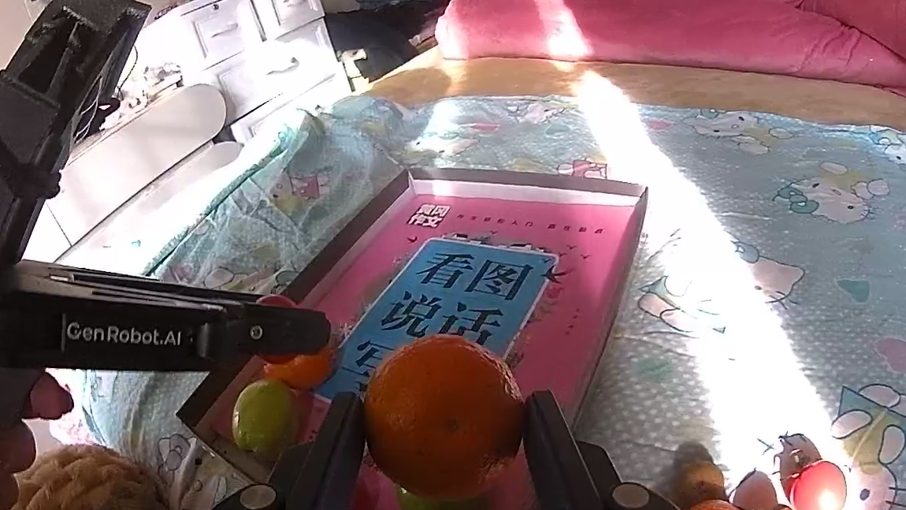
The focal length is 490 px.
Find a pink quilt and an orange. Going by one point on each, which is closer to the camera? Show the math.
Pink quilt: at (807, 24), depth ≈ 53.2 cm
Orange: at (444, 404), depth ≈ 10.3 cm
Comparison: 10.3 < 53.2
Closer: orange
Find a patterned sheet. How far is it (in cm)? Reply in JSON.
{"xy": [852, 287], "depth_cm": 25.5}
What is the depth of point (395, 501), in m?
0.229
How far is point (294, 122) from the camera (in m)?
0.699
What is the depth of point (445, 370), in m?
0.107
